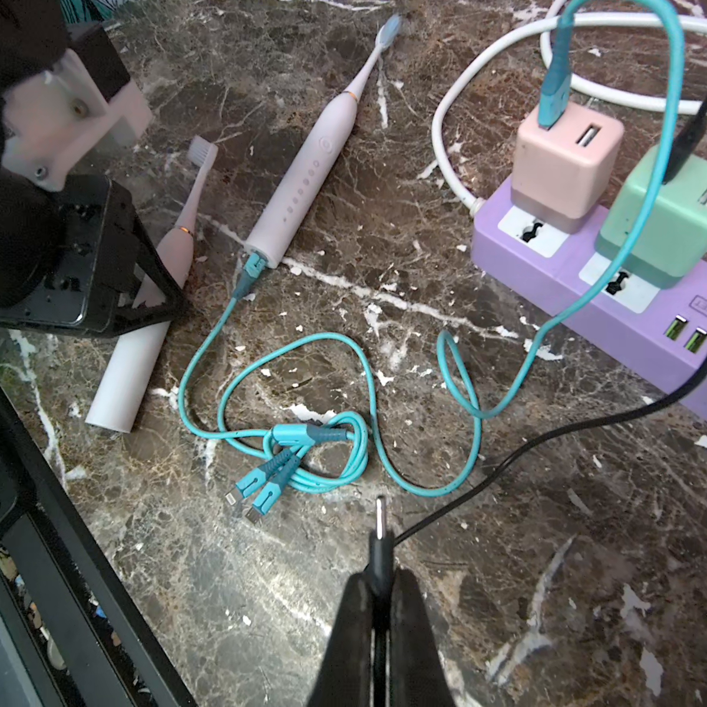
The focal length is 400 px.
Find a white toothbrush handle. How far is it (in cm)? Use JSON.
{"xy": [272, 234], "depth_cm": 25.5}
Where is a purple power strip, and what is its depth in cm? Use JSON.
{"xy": [653, 327], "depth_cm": 18.4}
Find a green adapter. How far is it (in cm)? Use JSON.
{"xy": [700, 200], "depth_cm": 15.1}
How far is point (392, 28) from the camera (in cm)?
29.9
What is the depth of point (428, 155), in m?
0.279
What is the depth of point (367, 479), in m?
0.215
